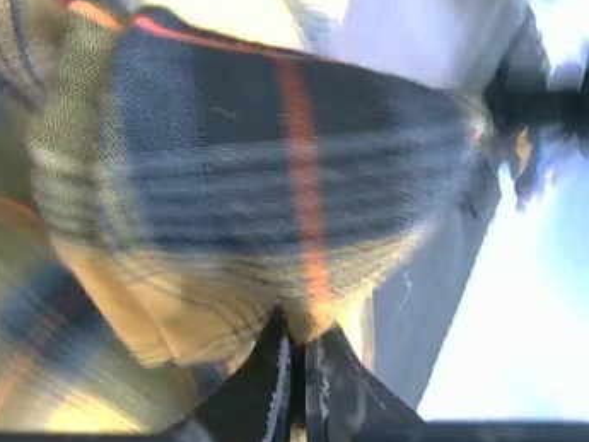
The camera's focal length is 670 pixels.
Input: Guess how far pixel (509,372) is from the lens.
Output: approximately 0.60 metres
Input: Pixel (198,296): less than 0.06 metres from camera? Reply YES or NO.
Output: NO
